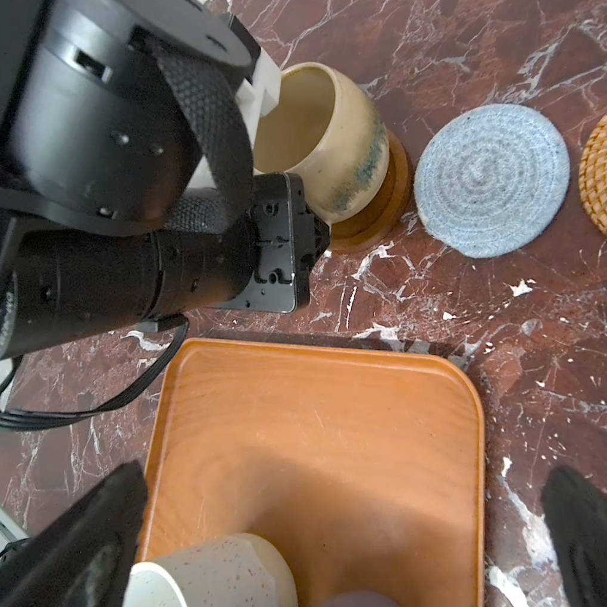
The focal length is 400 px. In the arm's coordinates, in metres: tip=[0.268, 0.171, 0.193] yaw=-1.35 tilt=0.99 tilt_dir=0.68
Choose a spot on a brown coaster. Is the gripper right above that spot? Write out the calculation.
Brown coaster: pixel (384, 209)
Going straight down, the gripper lands at: (506, 446)
Offset right in the image ≈ -0.065 m
Offset up in the image ≈ 0.159 m
Image right, in the arm's axes = (cos(yaw), sin(yaw)) = (cos(-1.35), sin(-1.35)) = (0.219, -0.976)
Image up, in the arm's axes = (-sin(yaw), cos(yaw)) = (0.976, 0.219)
Move = offset right * image right + offset up * image up = -0.065 * (0.219, -0.976) + 0.159 * (0.976, 0.219) = (0.141, 0.098) m
New position = tip + move = (0.268, 0.171) + (0.141, 0.098) = (0.409, 0.269) m
Distance to move = sqrt(0.141^2 + 0.098^2) = 0.172 m
Lined up (within 0.02 m)? 0.172 >= 0.02, so no
